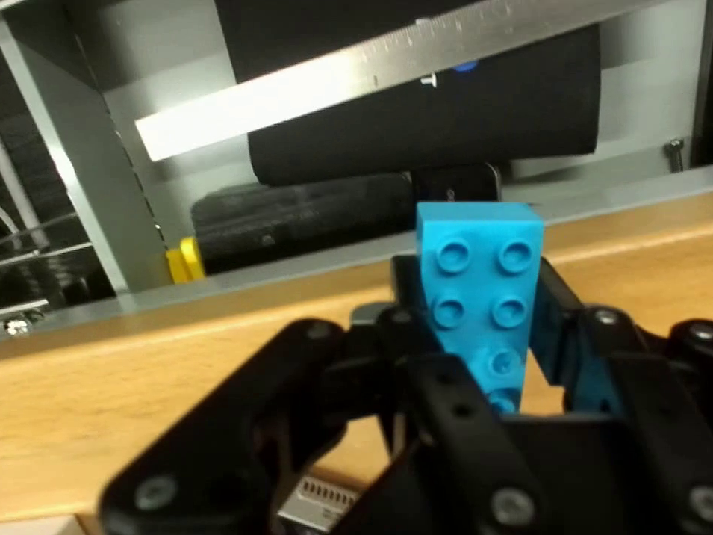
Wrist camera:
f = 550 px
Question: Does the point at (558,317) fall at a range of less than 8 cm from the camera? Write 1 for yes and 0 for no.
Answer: 0

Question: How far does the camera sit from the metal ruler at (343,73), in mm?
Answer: 303 mm

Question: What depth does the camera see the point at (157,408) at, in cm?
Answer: 25.9 cm

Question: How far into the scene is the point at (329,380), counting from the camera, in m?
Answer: 0.114 m

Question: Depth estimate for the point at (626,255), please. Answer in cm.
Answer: 19.4 cm

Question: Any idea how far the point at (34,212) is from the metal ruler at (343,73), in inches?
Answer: 57.1 in

